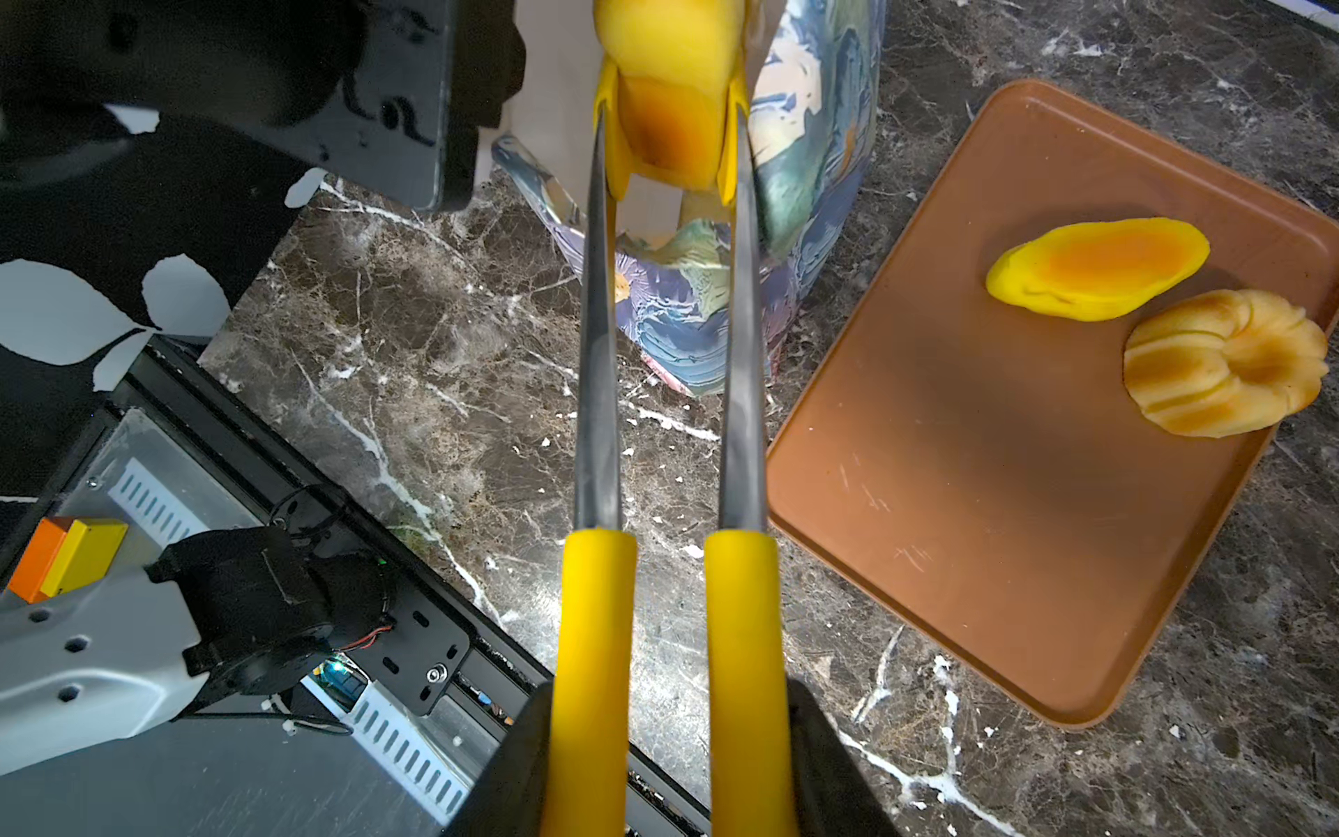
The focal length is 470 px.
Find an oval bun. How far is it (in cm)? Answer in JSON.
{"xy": [1098, 267], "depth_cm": 30.9}
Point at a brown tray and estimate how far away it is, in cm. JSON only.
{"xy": [978, 507], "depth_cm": 33.7}
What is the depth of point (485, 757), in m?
0.356
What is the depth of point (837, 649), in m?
0.340
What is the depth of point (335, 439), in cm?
40.4
